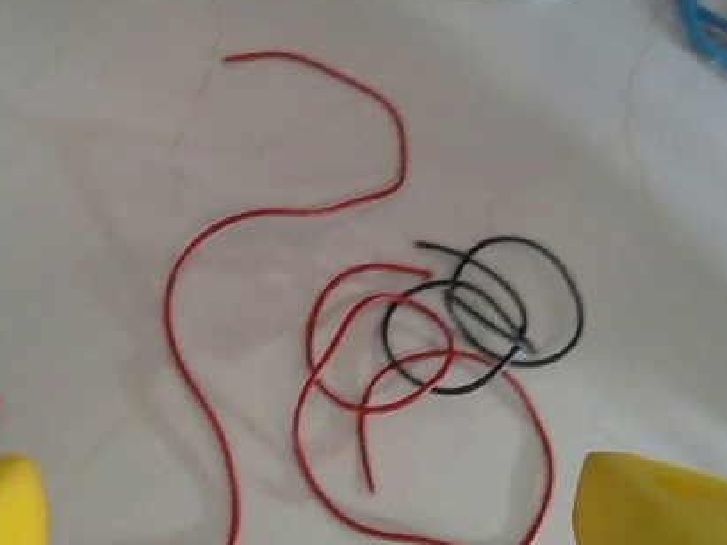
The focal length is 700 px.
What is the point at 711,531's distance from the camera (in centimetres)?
7.3

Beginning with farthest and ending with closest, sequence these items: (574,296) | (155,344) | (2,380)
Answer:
(574,296) → (155,344) → (2,380)

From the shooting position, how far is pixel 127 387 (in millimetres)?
281

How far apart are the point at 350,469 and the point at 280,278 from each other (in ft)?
0.29

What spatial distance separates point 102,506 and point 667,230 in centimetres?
32.8

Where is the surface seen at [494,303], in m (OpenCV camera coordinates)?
(0.062, 0.015, 0.346)

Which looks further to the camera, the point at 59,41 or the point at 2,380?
the point at 59,41

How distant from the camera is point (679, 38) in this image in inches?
19.24

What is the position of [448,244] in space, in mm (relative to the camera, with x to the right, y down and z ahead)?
(42, -14, 360)

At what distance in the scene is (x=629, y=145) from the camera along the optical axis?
16.94 inches

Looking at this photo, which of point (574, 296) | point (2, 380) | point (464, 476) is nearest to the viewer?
point (2, 380)

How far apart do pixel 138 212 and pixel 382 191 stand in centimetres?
12.0

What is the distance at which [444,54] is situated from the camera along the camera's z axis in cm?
41.3

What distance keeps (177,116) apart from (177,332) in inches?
4.42

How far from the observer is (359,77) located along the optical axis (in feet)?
1.27

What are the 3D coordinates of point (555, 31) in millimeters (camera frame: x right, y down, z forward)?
(122, -155, 452)

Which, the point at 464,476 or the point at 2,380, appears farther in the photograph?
the point at 464,476

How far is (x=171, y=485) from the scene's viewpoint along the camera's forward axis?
0.27 m

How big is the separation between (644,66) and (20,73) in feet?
1.24

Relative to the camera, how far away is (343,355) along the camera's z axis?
0.32m

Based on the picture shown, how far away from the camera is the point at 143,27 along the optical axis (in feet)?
1.16

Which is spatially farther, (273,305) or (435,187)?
(435,187)

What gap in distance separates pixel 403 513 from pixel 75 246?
180 mm
